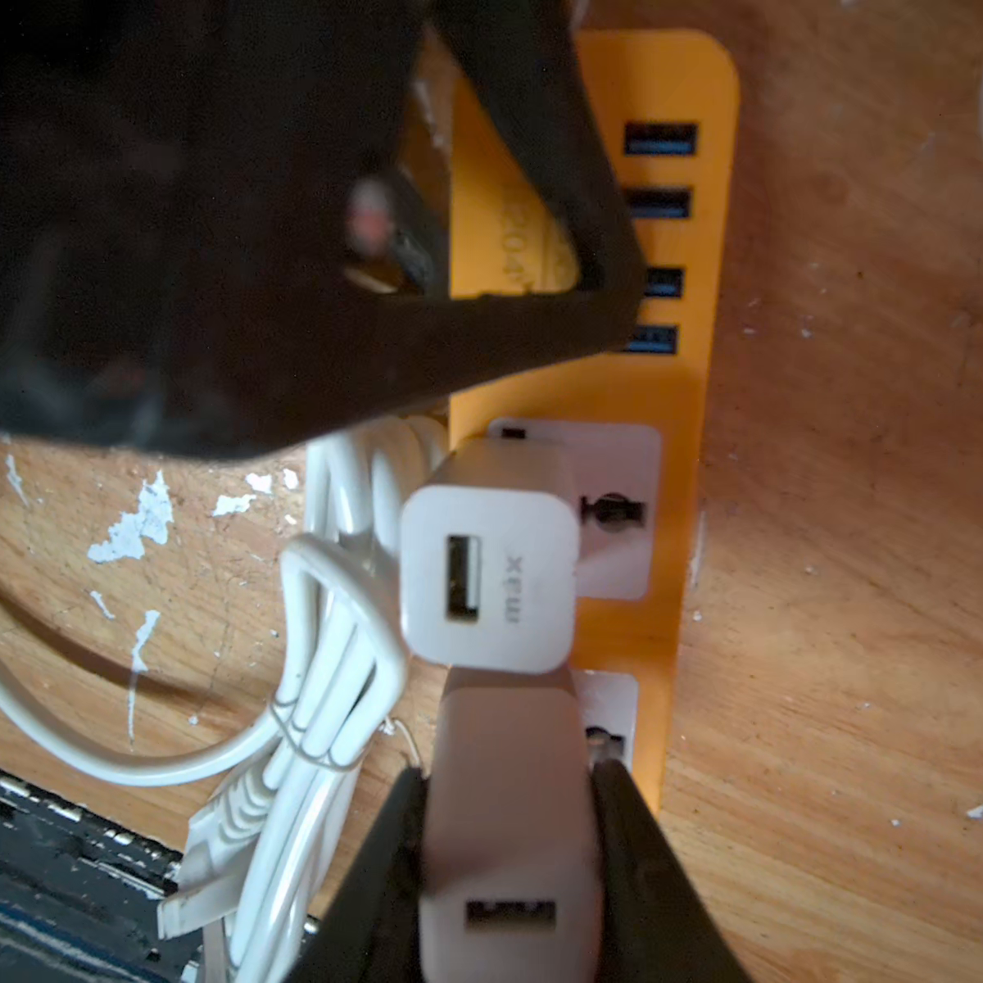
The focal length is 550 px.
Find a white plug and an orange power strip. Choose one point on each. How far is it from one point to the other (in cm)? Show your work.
White plug: pixel (487, 578), depth: about 8.5 cm
Orange power strip: pixel (656, 76), depth: about 9.3 cm
Difference across the image: about 8.3 cm
Depth difference = 9.3 - 8.5 = 0.8 cm
Total distance = sqrt(difference across the image^2 + depth difference^2) = sqrt(8.3^2 + 0.8^2) = 8.3 cm
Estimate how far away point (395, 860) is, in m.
0.071
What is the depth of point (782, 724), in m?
0.157
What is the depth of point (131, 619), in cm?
17.1
